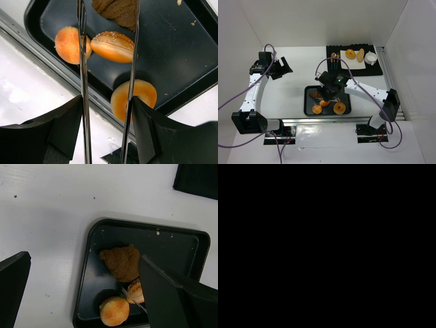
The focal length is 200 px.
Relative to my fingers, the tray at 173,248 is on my right.
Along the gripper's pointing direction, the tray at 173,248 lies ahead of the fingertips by 20 centimeters.
